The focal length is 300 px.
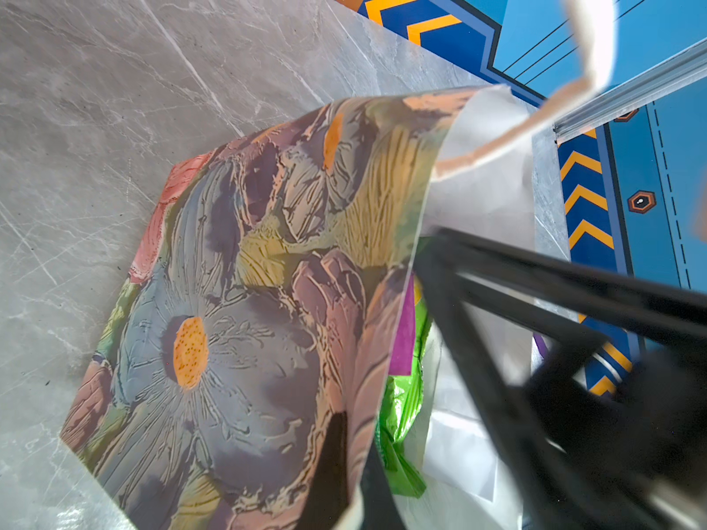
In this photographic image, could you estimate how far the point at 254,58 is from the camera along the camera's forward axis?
366 millimetres

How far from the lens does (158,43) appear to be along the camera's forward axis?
0.316m

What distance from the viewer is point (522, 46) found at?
546 mm

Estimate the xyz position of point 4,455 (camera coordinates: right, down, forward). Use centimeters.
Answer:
(-26.9, 13.7, 22.8)

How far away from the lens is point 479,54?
56.1 cm

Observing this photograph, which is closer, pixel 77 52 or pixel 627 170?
pixel 77 52

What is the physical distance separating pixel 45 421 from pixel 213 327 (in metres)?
0.233

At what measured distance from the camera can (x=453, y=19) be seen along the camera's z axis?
0.494 meters

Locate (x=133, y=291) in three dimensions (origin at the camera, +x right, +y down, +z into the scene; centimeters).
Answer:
(-16.1, 1.8, 21.6)

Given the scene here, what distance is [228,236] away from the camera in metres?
0.145

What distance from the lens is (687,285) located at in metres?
0.562

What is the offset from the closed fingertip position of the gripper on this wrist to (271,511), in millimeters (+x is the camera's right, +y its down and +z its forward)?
(-26, 27, 4)

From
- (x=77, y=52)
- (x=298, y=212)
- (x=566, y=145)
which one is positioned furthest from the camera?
(x=566, y=145)

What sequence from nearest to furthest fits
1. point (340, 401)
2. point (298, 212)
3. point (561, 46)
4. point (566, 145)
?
point (340, 401), point (298, 212), point (561, 46), point (566, 145)

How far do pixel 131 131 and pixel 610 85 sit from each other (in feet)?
2.892

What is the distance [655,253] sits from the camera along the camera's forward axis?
0.601 meters

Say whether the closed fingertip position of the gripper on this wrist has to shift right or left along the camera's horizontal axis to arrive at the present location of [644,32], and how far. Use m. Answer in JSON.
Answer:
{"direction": "right", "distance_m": 0.511}

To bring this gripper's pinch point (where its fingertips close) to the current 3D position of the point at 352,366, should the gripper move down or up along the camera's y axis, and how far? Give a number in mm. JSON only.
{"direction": "up", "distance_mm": 22}

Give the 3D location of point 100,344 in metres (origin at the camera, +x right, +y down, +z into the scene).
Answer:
(-0.195, 0.057, 0.228)

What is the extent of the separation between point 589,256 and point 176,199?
83.7cm

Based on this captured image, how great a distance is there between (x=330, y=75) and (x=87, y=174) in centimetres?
31.1

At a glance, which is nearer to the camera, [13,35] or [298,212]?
[298,212]

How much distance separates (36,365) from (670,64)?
1.029m

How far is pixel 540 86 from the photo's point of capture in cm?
64.4

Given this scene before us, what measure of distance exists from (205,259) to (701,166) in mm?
841

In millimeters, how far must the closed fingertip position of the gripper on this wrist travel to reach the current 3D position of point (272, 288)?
57

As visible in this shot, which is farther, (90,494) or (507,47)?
(507,47)
